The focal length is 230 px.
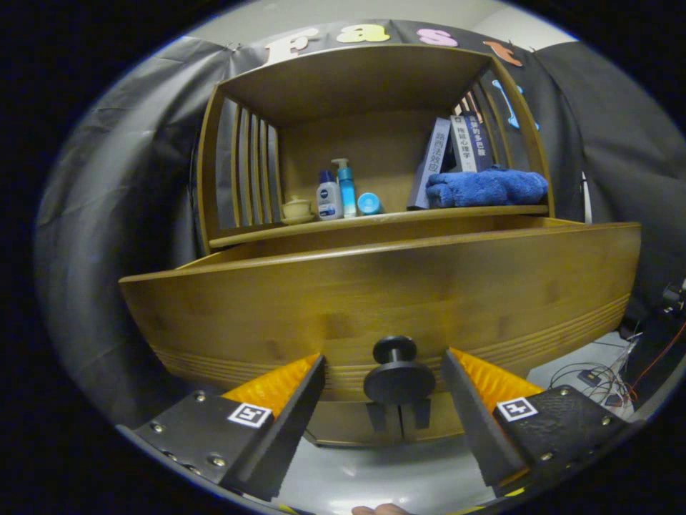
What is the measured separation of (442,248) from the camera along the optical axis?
11.9 cm

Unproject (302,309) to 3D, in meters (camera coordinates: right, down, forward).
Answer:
(-0.025, 0.036, 0.138)

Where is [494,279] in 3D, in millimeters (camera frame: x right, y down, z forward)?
(90, 14, 118)

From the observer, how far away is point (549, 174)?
0.226 metres

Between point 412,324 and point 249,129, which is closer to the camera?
point 412,324

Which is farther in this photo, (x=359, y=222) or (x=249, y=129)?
(x=249, y=129)

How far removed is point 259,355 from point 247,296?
0.054 meters

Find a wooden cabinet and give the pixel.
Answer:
[378, 79]

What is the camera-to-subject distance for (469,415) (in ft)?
0.233

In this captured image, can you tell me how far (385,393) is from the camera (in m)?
0.113

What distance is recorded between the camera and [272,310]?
5.58 inches

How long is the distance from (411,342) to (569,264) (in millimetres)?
132

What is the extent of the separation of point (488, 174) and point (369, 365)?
29.9 cm

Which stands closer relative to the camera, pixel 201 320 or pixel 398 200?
pixel 201 320

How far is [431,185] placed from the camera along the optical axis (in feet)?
1.283

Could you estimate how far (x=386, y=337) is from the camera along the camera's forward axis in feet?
0.438

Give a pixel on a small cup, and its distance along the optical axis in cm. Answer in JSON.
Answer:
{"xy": [296, 209], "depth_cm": 55.8}

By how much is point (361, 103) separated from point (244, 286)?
0.632 metres

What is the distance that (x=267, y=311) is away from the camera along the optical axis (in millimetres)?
142

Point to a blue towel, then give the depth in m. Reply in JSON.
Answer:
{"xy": [486, 187], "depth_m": 0.253}
